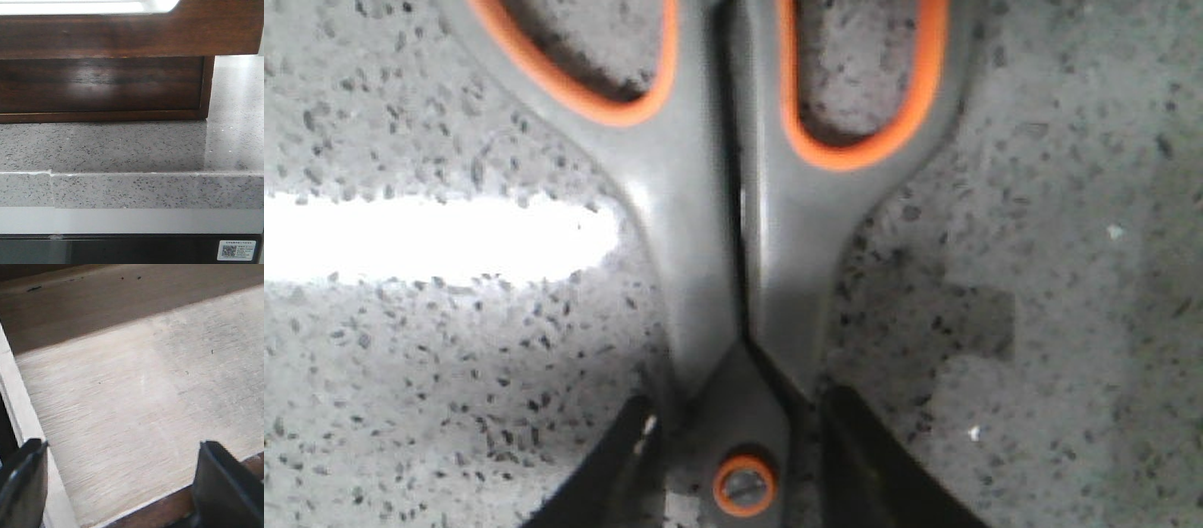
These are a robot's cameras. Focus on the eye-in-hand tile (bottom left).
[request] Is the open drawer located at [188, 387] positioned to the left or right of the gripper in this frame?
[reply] right
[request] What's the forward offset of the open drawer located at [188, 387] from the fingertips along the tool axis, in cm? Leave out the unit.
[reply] 14.3
